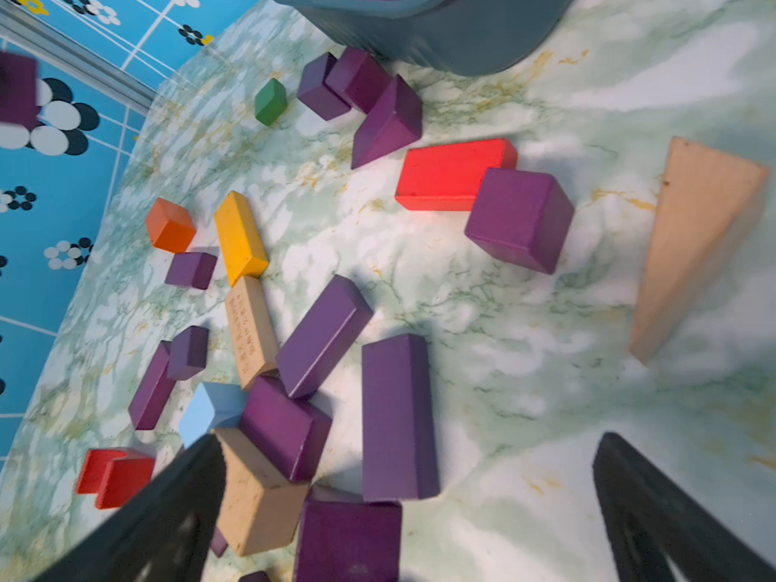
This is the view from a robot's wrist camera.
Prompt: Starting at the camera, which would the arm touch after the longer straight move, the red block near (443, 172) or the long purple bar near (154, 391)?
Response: The long purple bar.

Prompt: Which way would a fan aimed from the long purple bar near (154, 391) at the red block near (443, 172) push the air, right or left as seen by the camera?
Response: Right.

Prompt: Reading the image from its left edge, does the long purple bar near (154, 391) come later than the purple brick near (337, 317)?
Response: No.

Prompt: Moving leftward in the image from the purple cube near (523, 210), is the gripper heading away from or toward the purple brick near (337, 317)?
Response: Toward.

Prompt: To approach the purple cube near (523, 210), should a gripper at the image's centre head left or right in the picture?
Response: Right.

